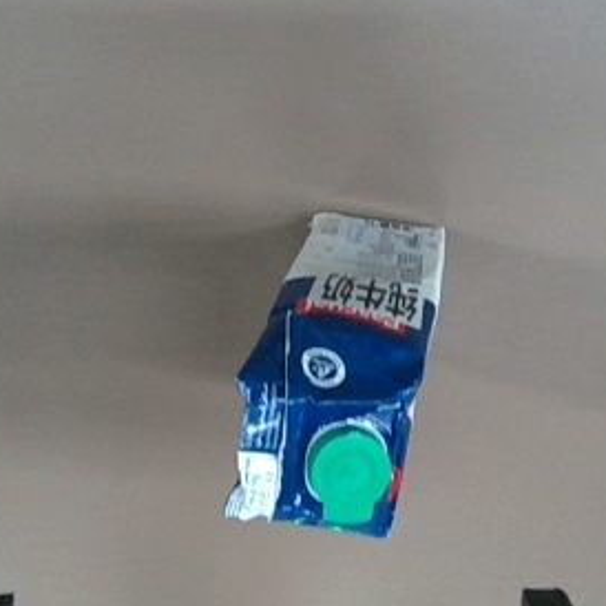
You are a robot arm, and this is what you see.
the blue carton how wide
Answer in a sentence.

The width of the blue carton is 6.4 cm.

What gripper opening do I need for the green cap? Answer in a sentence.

The green cap has a width of 3.0 cm.

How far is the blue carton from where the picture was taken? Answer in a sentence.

Measured from the camera, the blue carton is 32.5 cm away.

